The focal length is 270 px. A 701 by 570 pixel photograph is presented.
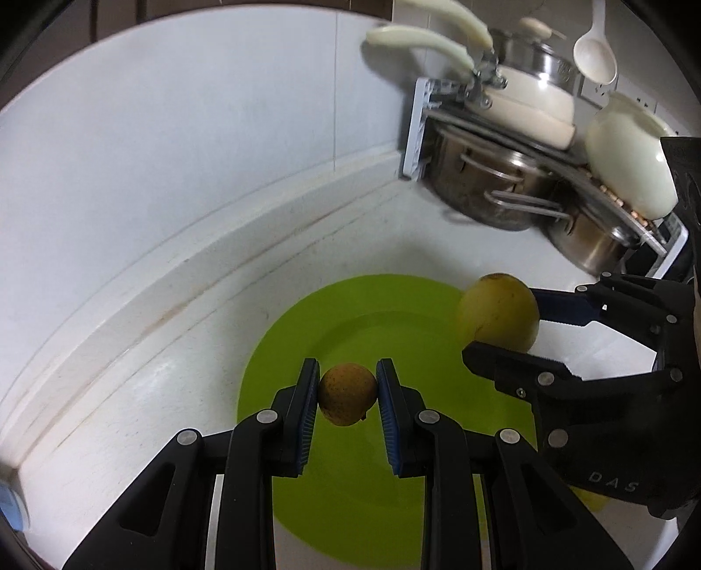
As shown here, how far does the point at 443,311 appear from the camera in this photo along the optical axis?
8.53 inches

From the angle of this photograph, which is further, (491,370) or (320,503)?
(320,503)

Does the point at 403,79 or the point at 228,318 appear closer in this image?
the point at 228,318

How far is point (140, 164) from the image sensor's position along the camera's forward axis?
0.141m

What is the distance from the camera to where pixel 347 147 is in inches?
11.84

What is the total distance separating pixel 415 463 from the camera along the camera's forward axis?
0.063 m

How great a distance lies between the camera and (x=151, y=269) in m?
0.194

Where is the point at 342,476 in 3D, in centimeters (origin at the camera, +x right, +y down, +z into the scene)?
(-0.3, 11.4, 14.4)

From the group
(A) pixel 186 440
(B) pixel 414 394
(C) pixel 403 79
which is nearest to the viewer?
(A) pixel 186 440

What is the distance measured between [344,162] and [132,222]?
252 millimetres

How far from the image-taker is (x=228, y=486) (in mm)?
47

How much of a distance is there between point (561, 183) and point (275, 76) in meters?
0.403

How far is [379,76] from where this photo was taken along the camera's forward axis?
25.2 centimetres

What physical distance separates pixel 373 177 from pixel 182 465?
372 mm

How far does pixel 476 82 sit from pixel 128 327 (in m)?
0.486

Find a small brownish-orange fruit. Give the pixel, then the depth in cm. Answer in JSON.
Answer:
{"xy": [347, 393], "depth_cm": 10.4}

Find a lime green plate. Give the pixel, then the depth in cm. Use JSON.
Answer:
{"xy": [386, 307], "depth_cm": 22.0}

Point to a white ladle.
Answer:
(596, 53)

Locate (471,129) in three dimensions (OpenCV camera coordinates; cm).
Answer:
(15.3, -20.6, 25.9)

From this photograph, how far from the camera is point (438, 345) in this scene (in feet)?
0.677
